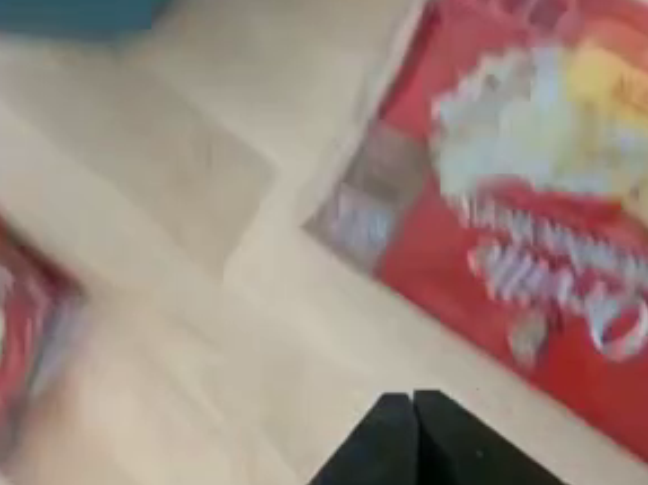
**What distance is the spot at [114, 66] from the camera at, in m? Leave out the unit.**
0.288

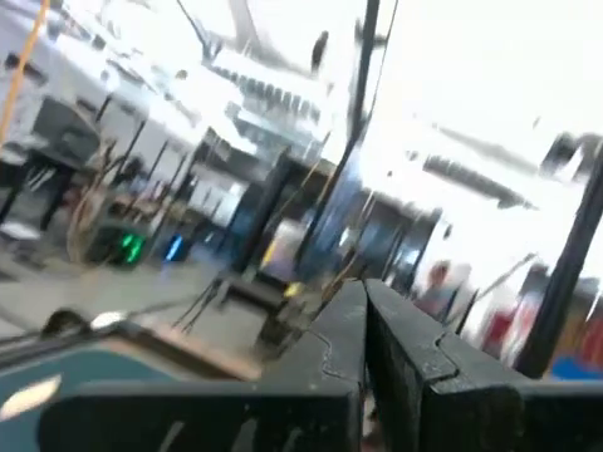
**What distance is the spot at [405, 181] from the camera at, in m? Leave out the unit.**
4.321

